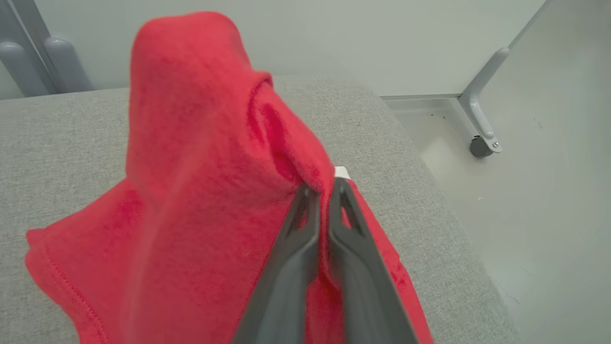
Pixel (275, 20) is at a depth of 62.0 centimeters.
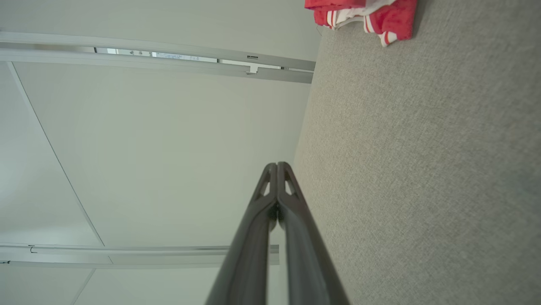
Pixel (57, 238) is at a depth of 109.3 centimeters.
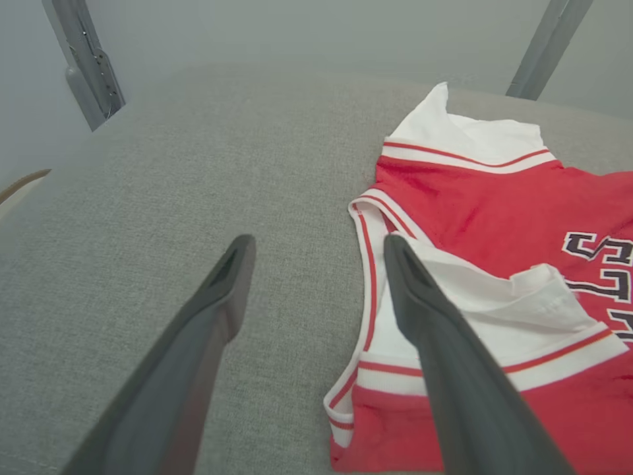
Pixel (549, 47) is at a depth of 62.5 centimeters.
